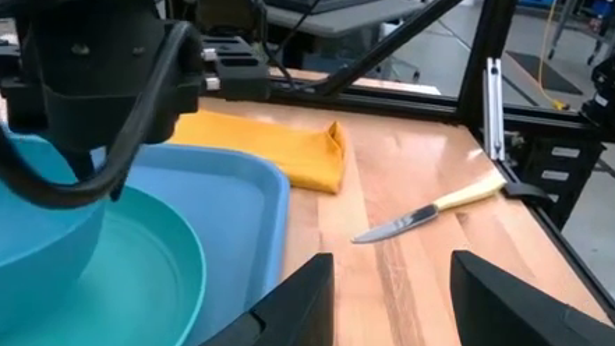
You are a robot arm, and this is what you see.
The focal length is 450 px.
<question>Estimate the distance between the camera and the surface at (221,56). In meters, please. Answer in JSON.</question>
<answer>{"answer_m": 0.261}</answer>
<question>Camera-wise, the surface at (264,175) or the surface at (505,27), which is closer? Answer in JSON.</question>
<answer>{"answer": "surface at (264,175)"}</answer>
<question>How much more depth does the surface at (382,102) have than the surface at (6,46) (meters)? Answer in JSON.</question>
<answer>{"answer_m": 0.443}</answer>
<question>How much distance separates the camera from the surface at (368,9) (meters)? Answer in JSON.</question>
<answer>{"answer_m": 1.098}</answer>
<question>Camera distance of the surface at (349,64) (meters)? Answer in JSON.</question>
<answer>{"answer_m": 0.646}</answer>
